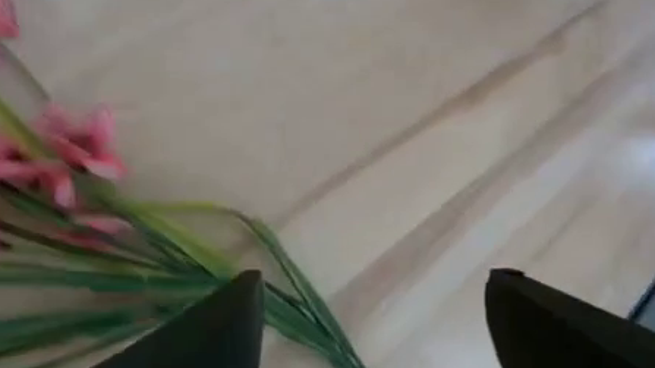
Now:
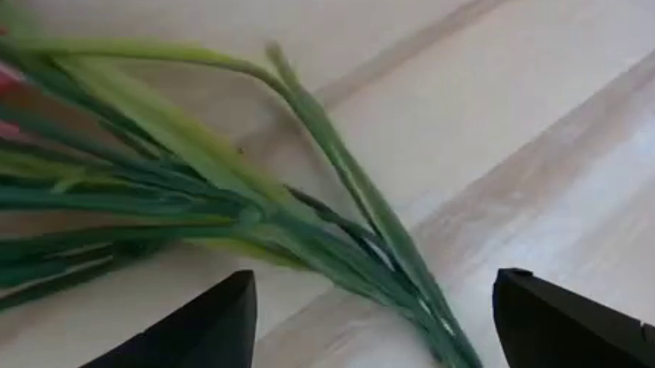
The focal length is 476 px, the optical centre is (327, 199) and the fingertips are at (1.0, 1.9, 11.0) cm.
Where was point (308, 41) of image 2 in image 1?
[264, 197]
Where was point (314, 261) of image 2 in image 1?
[267, 320]
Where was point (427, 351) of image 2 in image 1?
out of view
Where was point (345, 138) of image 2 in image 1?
[284, 246]
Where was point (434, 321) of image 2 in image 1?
[344, 358]
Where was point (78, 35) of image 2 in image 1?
[148, 199]
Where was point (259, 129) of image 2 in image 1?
[233, 244]
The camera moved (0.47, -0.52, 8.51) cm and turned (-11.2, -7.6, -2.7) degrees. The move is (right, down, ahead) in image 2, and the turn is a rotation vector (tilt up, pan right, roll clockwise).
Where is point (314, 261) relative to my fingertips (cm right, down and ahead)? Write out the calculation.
Same point in image 1: (267, 320)
Lens distortion: small
Corrected for the turn = (267, 320) rotated by (11.2, 7.6, 2.7) degrees = (328, 222)
Parallax in y = 222 - 261 = -39 px
Pixels from centre = 222 - 199 = 23 px
Depth = (focal length × move down - pixels from centre × move ahead) / parallax = (476 × (-0.52) - 23 × 8.51) / (-39) = (-247.52 - 195.73) / (-39) = -443.25 / (-39) = 11.4 cm
Right of the camera = (x - centre x) × depth / focal length = (314 - 327) × 11.4 / 476 = -0.3 cm
Down from the camera = (y - centre y) × depth / focal length = (261 - 199) × 11.4 / 476 = 1.5 cm
Offset = (right, down, depth) - fingertips = (-0.3, 1.5, 11.4) - (1.0, 1.9, 11.0) = (-1.3, -0.4, 0.4) cm
Between the fingers? maybe
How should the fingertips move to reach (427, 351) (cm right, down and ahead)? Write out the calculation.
Same point in image 1: out of view, so can't triangulate
Estimated depth ≈ 15.5 cm
Right of the camera = (x - centre x) × depth / focal length = (427 - 327) × 15.5 / 476 = 3.3 cm
Down from the camera = (y - centre y) × depth / focal length = (351 - 199) × 15.5 / 476 = 4.9 cm
Offset = (right, down, depth) - fingertips = (3.3, 4.9, 15.5) - (1.0, 1.9, 11.0) = (2.3, 3.0, 4.5) cm
Between the fingers? no
